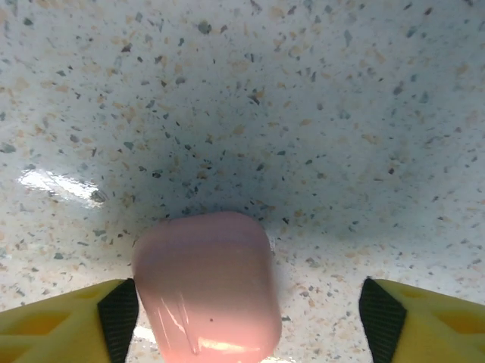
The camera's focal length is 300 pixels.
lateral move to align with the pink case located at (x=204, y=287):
Left 1.3 centimetres
